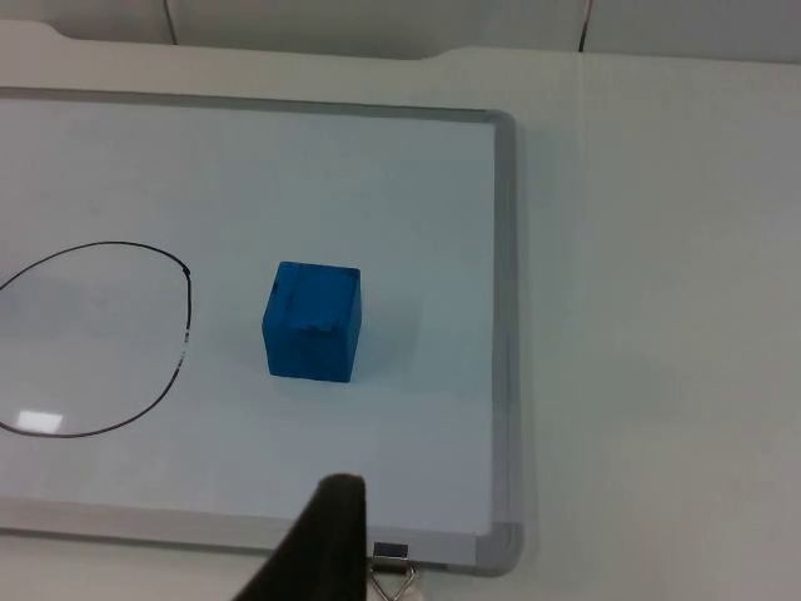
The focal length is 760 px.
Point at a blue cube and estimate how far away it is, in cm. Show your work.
Pixel: (313, 316)
Opposite edges: (305, 377), (318, 265)
Size in the image = sqrt((318 - 305)**2 + (377 - 265)**2) = 113 px
True size ~ 6.7 cm
Depth = focal length * true size / size in the image = 760 * 6.7 / 113 = 45.1 cm
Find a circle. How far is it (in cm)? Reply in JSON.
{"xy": [95, 316], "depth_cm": 49.4}
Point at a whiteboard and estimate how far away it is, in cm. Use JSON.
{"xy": [215, 193], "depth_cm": 57.2}
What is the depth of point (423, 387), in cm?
45.7
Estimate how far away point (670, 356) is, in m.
0.479
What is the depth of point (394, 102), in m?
0.666
